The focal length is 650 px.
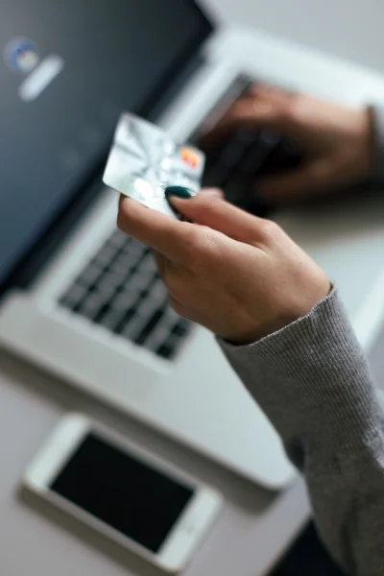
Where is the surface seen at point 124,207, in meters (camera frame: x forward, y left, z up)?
(0.37, 0.04, 0.05)

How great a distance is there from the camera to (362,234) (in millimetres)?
592

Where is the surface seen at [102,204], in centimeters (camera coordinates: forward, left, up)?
(65, 9, 9)

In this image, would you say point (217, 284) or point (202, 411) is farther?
point (202, 411)

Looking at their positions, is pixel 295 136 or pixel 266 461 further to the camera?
pixel 295 136

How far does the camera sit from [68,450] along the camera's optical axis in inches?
20.3

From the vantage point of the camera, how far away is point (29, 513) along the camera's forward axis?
1.64 feet

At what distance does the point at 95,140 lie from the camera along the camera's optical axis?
646 mm

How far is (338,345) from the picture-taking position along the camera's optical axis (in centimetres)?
37

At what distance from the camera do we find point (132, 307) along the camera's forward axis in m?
0.57

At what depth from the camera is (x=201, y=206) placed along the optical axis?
0.39 metres

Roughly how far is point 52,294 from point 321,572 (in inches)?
15.5

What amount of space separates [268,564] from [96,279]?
0.28 m

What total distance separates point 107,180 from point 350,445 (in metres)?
0.22

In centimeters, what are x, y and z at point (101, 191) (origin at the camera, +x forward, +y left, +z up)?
(66, 9, 10)

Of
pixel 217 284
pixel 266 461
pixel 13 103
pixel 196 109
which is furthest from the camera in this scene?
pixel 196 109

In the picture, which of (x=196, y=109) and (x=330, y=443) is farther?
(x=196, y=109)

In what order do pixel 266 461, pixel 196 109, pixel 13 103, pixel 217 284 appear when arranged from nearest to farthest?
1. pixel 217 284
2. pixel 266 461
3. pixel 13 103
4. pixel 196 109

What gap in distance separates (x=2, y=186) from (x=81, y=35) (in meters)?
0.17

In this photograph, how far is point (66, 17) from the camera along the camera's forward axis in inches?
24.0

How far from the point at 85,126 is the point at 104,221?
0.31 feet

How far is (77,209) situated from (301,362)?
0.35 metres

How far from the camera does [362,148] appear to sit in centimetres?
60
